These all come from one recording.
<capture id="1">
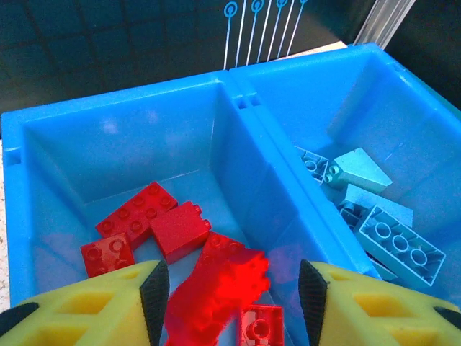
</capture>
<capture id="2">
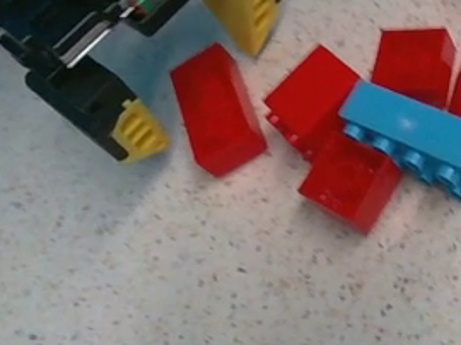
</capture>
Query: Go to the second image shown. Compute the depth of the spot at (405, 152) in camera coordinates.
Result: The spot at (405, 152) appears at a camera distance of 26.6 centimetres.
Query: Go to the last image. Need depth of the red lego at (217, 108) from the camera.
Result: Seen from the camera, the red lego at (217, 108) lies at a depth of 33.4 centimetres.
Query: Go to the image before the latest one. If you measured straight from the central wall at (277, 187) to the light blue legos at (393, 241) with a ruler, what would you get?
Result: The Euclidean distance from the central wall at (277, 187) to the light blue legos at (393, 241) measures 12.2 centimetres.
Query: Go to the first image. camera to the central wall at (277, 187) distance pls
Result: The depth at the central wall at (277, 187) is 17.3 centimetres.
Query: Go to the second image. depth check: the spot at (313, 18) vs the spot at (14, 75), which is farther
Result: Seen from the camera, of the spot at (313, 18) and the spot at (14, 75) the further one is the spot at (14, 75).
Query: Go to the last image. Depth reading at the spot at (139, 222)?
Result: The distance between the lens and the spot at (139, 222) is 36.1 centimetres.
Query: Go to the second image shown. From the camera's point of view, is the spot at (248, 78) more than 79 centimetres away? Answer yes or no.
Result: no
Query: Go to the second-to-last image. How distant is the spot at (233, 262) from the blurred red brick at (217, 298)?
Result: In the real scene, the blurred red brick at (217, 298) and the spot at (233, 262) are separated by 2.8 centimetres, point to point.
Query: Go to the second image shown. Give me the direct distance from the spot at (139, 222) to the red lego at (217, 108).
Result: The segment joining the spot at (139, 222) and the red lego at (217, 108) has a length of 7.6 centimetres.
